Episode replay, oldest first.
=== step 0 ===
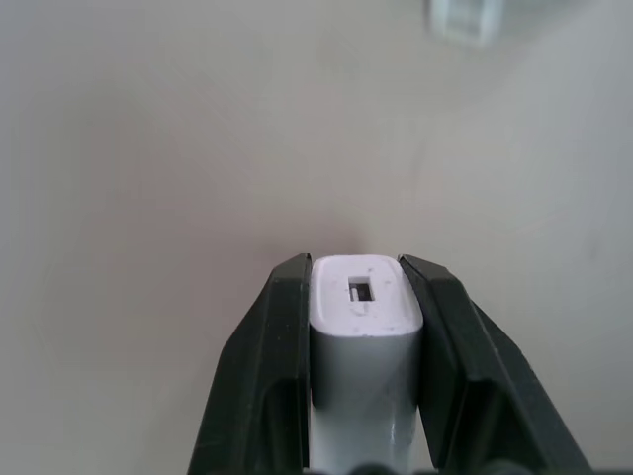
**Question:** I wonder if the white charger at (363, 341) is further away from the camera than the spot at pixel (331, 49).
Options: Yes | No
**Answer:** No

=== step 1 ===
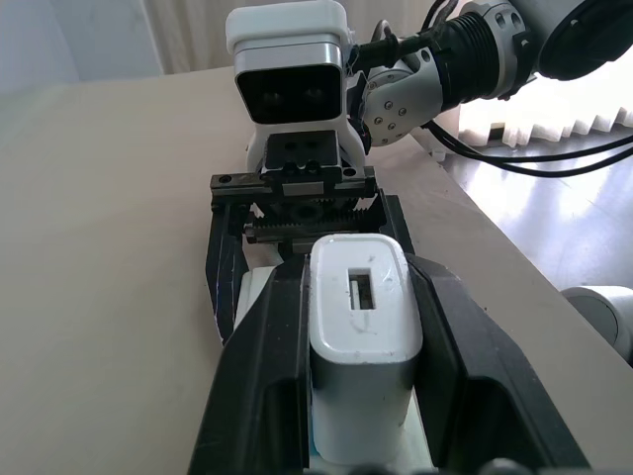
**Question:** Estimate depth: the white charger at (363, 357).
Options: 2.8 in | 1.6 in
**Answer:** 2.8 in

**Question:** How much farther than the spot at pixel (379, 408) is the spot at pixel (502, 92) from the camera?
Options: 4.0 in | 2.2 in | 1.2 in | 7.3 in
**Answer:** 7.3 in

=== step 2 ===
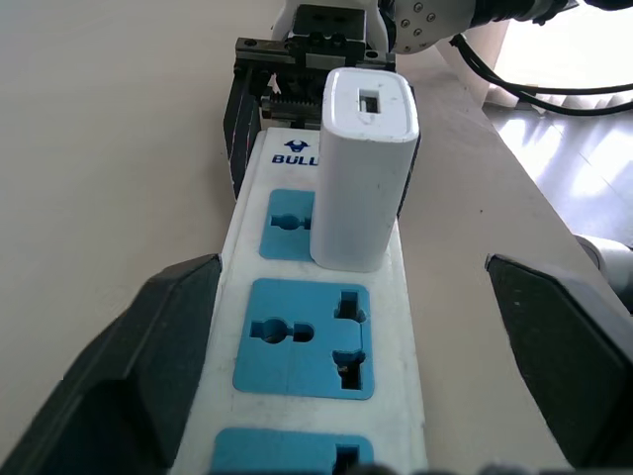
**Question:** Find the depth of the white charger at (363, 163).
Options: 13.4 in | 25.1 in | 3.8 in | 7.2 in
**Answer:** 3.8 in

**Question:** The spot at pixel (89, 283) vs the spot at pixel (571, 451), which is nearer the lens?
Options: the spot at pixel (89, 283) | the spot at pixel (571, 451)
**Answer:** the spot at pixel (571, 451)

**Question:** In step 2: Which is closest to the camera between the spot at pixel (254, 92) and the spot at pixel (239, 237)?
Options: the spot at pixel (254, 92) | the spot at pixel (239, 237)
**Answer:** the spot at pixel (239, 237)

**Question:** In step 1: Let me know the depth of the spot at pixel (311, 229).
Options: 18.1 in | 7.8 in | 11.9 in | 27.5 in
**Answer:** 7.8 in

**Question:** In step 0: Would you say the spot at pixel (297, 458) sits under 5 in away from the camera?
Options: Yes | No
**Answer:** Yes

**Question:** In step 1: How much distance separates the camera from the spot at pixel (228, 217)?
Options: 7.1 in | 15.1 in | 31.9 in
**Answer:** 7.1 in

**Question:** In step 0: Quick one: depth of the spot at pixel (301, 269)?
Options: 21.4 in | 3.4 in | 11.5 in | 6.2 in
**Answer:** 3.4 in

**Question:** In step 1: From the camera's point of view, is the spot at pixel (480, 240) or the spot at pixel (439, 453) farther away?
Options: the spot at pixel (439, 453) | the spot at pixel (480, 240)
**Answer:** the spot at pixel (480, 240)

